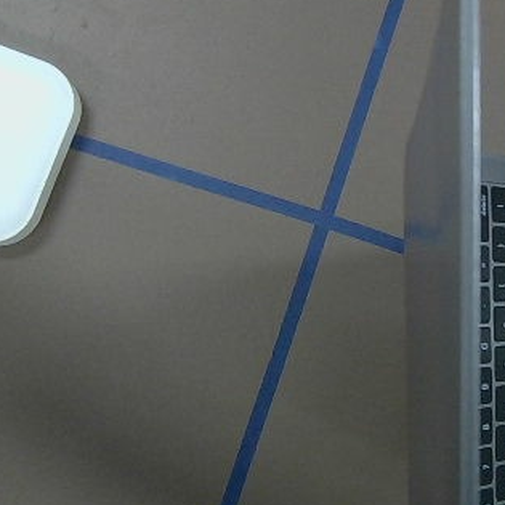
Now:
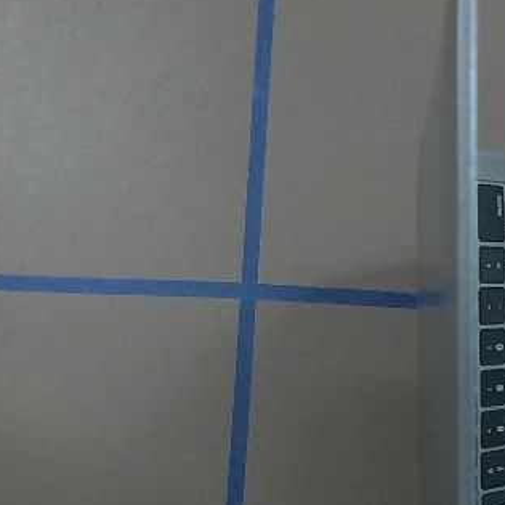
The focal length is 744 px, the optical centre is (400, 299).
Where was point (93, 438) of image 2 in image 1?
[144, 315]
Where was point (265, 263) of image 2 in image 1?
[346, 199]
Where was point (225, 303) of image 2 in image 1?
[299, 225]
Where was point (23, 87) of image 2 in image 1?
out of view
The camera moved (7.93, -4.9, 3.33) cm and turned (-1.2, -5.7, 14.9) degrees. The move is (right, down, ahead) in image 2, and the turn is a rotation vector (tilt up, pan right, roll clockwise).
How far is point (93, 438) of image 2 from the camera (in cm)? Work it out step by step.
Same point in image 1: (144, 315)
Lens distortion: small
Without the rotation = (144, 315) rotated by (1.2, 5.7, -14.9) degrees = (234, 353)
Parallax in x = 234 - 93 = 141 px
Pixels from centre = 234 - 400 = -166 px
Depth = (focal length × move right - pixels from centre × move ahead) / parallax = (744 × 7.93 - (-166) × 3.33) / 141 = (5899.92 - (-552.78)) / 141 = 6452.7 / 141 = 45.8 cm
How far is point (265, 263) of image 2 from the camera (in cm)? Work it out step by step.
Same point in image 1: (346, 199)
Lens distortion: small
Without the rotation = (346, 199) rotated by (1.2, 5.7, -14.9) degrees = (393, 191)
Parallax in x = 393 - 265 = 128 px
Pixels from centre = 393 - 400 = -7 px
Depth = (focal length × move right - pixels from centre × move ahead) / parallax = (744 × 7.93 - (-7) × 3.33) / 128 = (5899.92 - (-23.31)) / 128 = 5923.23 / 128 = 46.3 cm
